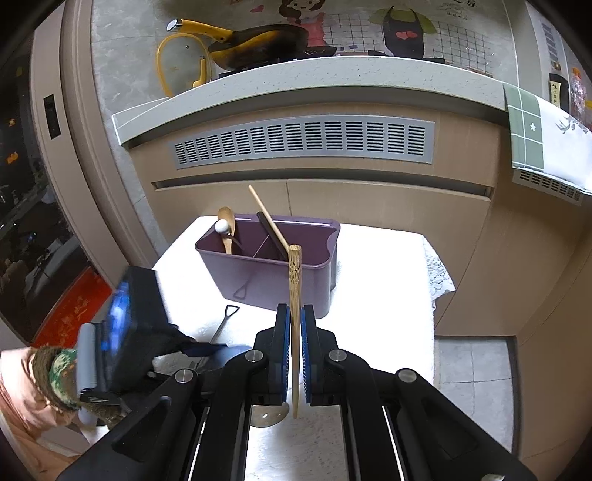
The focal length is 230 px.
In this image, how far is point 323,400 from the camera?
0.210 feet

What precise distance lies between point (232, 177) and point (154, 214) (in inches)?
14.91

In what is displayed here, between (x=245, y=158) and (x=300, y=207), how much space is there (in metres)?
0.162

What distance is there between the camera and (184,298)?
367 millimetres

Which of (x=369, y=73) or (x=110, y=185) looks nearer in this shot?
(x=369, y=73)

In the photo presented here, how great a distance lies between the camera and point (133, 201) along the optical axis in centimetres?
57.9

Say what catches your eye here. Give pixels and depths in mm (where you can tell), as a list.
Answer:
- yellow pan (255, 44)
- bin (266, 269): 267 mm
- wooden chopstick (295, 289): 116 mm
- hanging green cloth (529, 129)
- vent grille (303, 140): 394 mm

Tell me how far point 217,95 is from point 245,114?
7.4cm

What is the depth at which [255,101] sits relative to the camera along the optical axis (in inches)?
14.39

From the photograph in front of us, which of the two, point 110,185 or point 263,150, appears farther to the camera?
point 110,185

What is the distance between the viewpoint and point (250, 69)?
1.633 ft

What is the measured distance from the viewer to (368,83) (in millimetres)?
271

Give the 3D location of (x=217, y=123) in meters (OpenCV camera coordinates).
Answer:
(-0.166, -0.274, 0.413)

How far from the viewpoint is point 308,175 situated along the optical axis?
1.478ft

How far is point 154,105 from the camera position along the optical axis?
546mm

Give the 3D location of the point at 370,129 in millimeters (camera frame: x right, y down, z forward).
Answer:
(133, -212, 342)

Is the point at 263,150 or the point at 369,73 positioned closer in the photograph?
the point at 369,73

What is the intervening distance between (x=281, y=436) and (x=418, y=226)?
0.442 m
